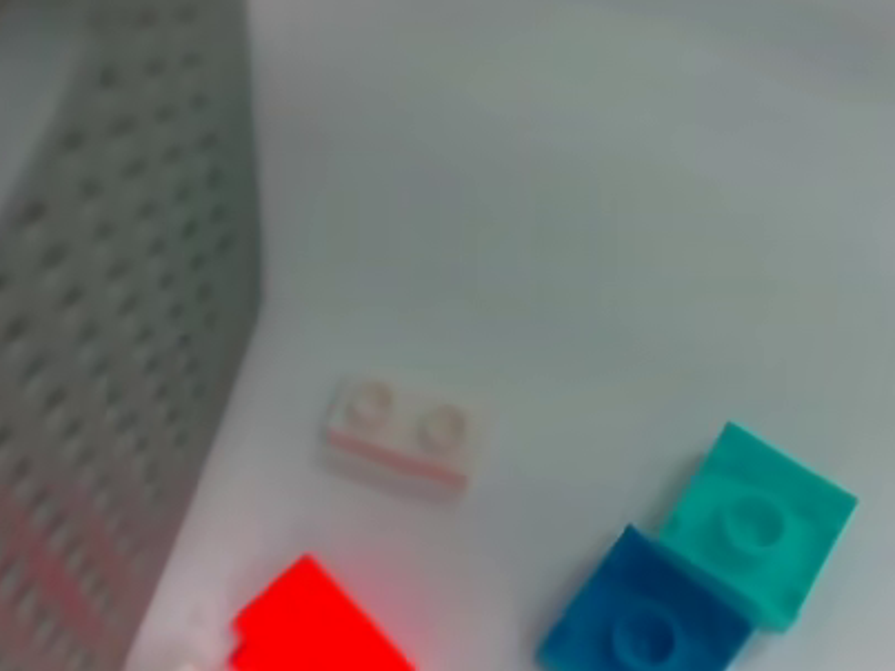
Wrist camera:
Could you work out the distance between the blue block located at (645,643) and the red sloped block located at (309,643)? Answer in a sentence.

Taking depth into account, the blue block located at (645,643) and the red sloped block located at (309,643) are 6.5 cm apart.

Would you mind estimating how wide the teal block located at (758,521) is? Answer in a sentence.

Width-wise, the teal block located at (758,521) comes in at 3.2 cm.

